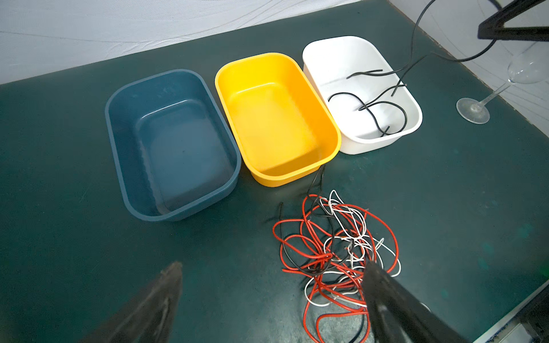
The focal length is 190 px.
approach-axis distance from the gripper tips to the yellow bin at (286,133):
11.9 in.
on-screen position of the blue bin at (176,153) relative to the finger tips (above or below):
Above.
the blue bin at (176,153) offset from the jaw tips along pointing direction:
10.3 in.
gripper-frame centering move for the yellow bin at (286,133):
Right by 1.2 in, then down by 1.2 in.
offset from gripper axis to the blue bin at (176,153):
Left by 6.9 in, then down by 2.0 in.
